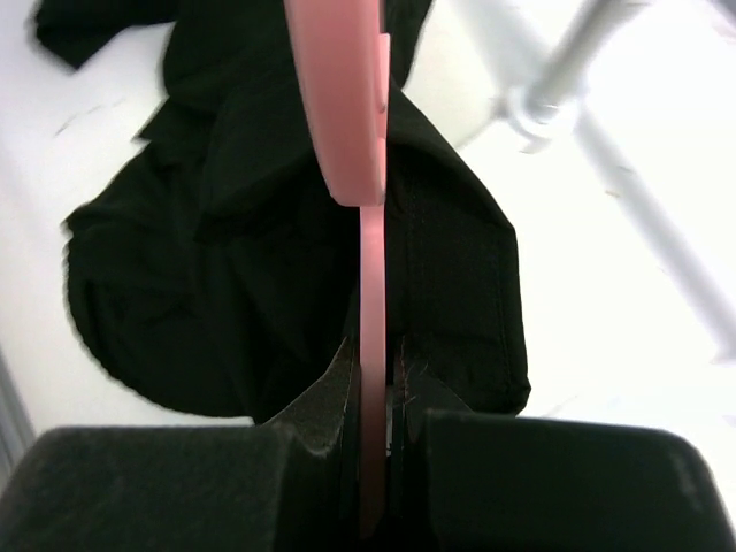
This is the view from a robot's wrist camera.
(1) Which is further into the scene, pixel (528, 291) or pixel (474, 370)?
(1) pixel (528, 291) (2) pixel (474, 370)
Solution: 1
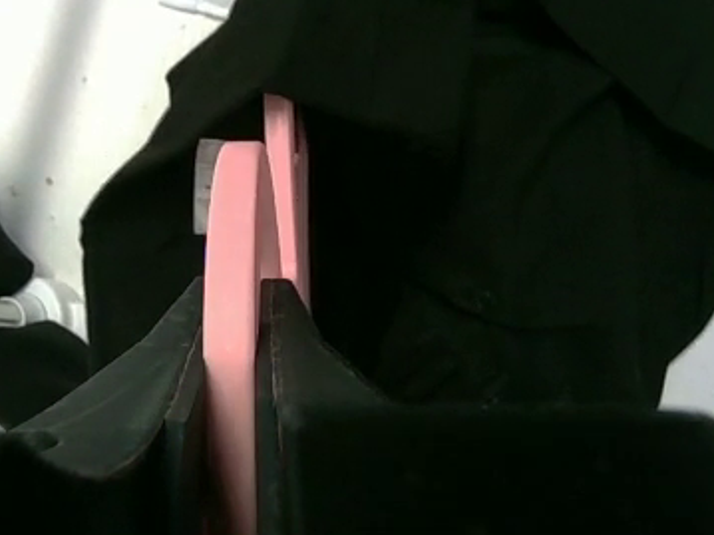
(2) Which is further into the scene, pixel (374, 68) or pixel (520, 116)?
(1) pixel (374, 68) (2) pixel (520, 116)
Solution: 2
